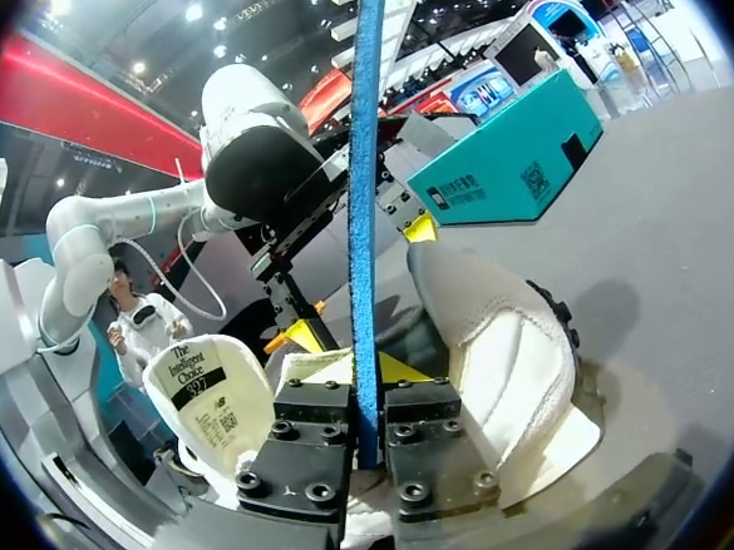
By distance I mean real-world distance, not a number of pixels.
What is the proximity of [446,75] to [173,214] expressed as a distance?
8.919 m

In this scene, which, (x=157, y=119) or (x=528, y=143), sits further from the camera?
(x=157, y=119)

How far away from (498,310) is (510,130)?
29.7 cm

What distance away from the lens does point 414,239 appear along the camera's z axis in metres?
0.150

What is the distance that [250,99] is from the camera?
0.192m

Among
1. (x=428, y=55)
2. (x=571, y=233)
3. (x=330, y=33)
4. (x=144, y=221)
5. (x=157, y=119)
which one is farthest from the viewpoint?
(x=428, y=55)

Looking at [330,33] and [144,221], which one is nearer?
[144,221]

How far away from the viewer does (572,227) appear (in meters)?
0.222

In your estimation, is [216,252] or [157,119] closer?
[216,252]

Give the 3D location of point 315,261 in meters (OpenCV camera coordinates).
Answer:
(-0.493, -0.131, 2.520)

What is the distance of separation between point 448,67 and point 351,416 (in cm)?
938.9

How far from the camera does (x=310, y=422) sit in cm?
7.5

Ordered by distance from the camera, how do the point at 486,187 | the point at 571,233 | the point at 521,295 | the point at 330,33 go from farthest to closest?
the point at 330,33 > the point at 486,187 > the point at 571,233 > the point at 521,295

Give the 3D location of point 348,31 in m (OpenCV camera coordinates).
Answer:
(-0.494, -6.574, 4.948)

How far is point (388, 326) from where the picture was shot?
1.253ft

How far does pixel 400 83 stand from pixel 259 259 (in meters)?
8.610

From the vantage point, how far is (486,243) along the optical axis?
0.368 metres

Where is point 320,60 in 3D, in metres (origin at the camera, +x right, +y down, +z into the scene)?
(-1.261, -5.821, 5.440)

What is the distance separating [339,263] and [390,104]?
6.487m

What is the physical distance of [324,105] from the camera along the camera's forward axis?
5.849 m

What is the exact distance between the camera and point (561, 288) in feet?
0.593

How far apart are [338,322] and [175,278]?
2.922 metres

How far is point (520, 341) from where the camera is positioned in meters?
0.086
